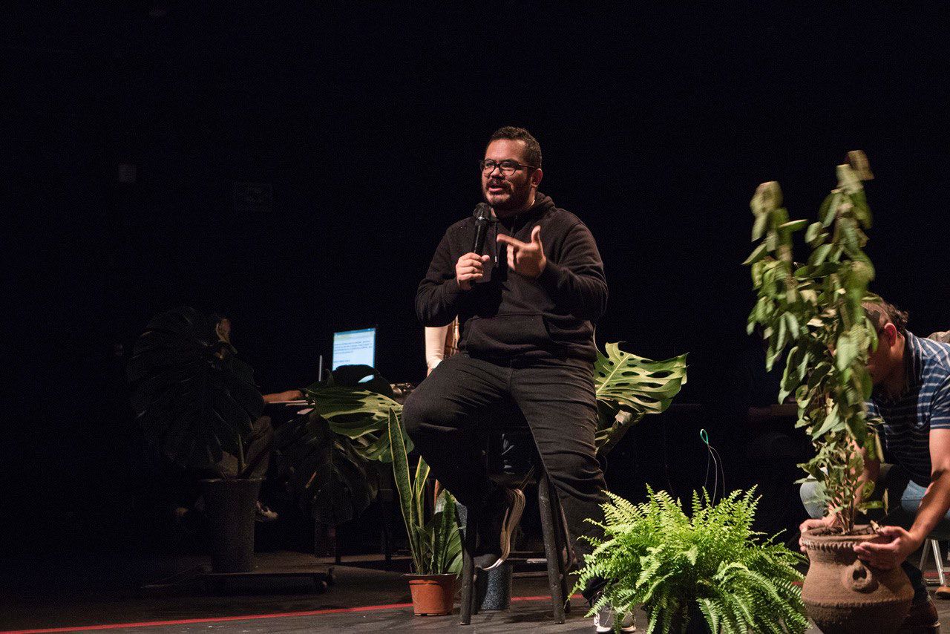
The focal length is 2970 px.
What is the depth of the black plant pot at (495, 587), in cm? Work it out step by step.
Opposite edges: (501, 564), (500, 611)
Real span ≈ 14.5 cm
Apparent span = √((501 − 500)² + (611 − 564)²) = 47 px
Distance = focal length × real span / apparent span = 2970 × 14.5 / 47 = 916.3 cm
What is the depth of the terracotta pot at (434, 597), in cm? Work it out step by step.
Opposite edges: (406, 577), (457, 577)
Real span ≈ 15.7 cm
Apparent span = 457 − 406 = 51 px
Distance = focal length × real span / apparent span = 2970 × 15.7 / 51 = 914.3 cm
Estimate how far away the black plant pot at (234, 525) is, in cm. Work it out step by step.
Opposite edges: (231, 479), (229, 572)
Real span ≈ 32.3 cm
Apparent span = √((231 − 229)² + (572 − 479)²) = 93 px
Distance = focal length × real span / apparent span = 2970 × 32.3 / 93 = 1031.5 cm
